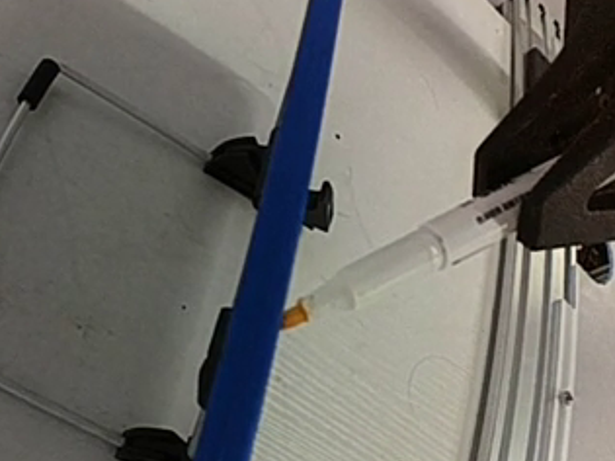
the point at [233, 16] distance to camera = 41.1 cm
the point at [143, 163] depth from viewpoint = 32.3 cm
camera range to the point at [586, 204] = 13.0 cm
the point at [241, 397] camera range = 7.2 cm
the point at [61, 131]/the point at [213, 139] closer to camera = the point at [61, 131]
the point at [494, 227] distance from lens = 12.8 cm
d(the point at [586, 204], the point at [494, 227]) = 2.2 cm
